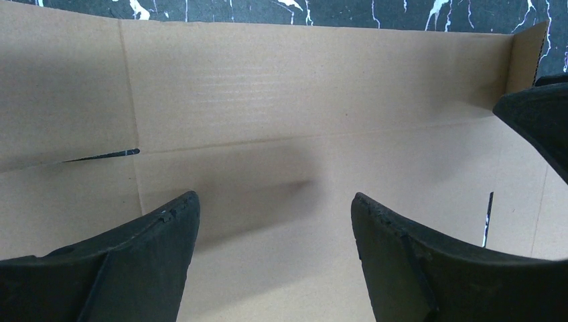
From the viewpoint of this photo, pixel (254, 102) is 15.1 centimetres away.
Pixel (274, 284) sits 17.9 centimetres from the camera.
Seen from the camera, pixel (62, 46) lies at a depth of 11.8 centimetres.
